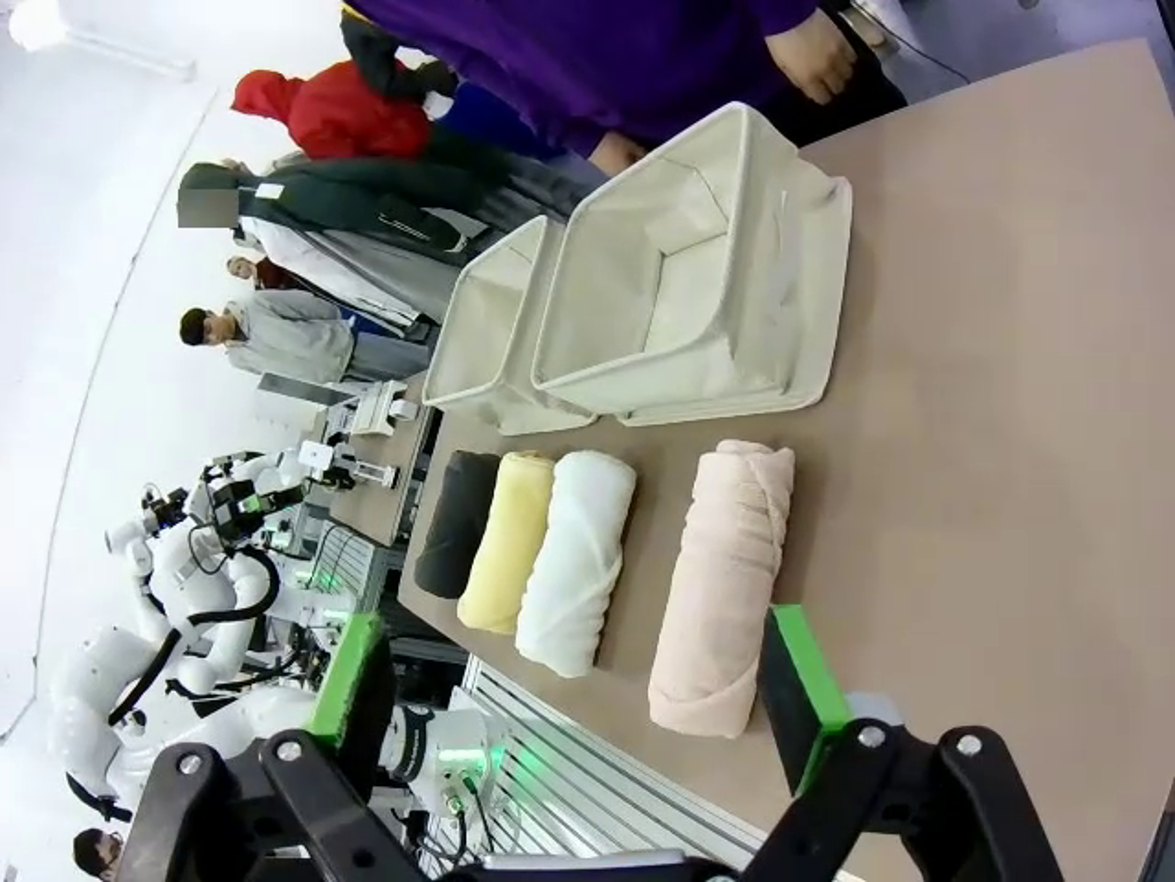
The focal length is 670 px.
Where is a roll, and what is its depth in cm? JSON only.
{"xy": [577, 565], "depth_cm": 61.5}
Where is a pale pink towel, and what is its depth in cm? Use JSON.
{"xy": [737, 522], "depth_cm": 45.9}
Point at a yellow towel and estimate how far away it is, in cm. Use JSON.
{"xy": [491, 601], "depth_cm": 74.8}
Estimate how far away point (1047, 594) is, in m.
0.31
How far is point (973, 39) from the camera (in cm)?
132.6
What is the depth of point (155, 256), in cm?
439.0
